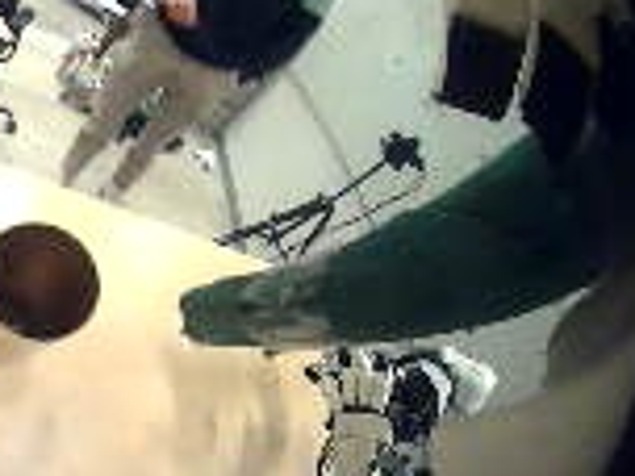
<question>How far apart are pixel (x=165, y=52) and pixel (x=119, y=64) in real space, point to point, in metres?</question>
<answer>0.192</answer>
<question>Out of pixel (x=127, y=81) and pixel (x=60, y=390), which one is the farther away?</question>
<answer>pixel (x=127, y=81)</answer>
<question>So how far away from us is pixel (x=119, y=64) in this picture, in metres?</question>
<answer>0.828</answer>
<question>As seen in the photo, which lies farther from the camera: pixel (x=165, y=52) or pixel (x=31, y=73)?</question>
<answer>pixel (x=31, y=73)</answer>
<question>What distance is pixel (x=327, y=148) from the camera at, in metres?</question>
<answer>1.716</answer>
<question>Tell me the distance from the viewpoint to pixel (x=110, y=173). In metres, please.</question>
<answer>1.468</answer>
